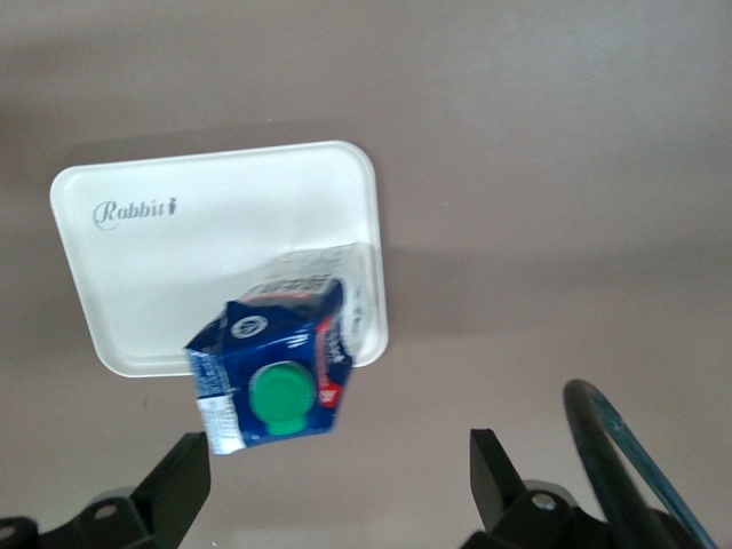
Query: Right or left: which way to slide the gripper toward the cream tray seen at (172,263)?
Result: Left, judging by the image.
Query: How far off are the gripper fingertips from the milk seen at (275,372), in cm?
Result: Around 7.5 centimetres to the milk seen at (275,372).
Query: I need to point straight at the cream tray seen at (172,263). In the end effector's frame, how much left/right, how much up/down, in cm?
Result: You'd move 18.0 centimetres to the left and 4.1 centimetres up.
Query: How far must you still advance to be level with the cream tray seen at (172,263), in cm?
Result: About 27.7 centimetres along the axis.
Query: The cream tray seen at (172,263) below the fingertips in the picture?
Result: No.
